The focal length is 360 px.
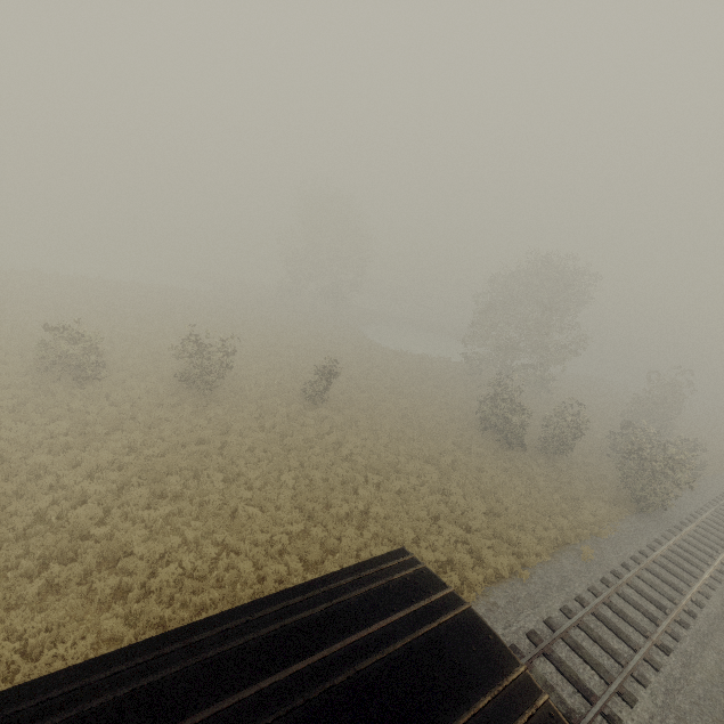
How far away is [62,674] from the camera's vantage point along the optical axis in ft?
11.0

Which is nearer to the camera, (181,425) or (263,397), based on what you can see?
(181,425)

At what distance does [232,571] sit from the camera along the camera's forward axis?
10.7 m

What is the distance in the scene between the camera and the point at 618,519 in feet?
63.3

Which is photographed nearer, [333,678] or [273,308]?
[333,678]

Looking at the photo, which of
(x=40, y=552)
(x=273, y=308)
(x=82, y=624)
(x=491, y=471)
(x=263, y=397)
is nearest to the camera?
(x=82, y=624)

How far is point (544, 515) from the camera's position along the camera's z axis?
59.9ft

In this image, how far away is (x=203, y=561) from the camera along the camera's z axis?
10921mm

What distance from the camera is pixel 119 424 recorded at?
16.1m

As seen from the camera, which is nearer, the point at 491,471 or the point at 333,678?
the point at 333,678

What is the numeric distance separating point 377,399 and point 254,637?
22574 mm

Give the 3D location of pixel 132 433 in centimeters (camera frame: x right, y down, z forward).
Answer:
(-940, 296, 1500)

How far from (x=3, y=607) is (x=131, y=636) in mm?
3170

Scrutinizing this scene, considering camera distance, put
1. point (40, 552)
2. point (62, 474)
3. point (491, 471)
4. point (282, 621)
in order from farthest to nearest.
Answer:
1. point (491, 471)
2. point (62, 474)
3. point (40, 552)
4. point (282, 621)

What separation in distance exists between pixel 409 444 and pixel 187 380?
518 inches

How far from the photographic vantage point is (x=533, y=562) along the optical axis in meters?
14.1

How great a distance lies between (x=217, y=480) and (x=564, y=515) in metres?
16.3

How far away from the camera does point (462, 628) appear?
15.0ft

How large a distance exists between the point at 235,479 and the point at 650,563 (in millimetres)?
17930
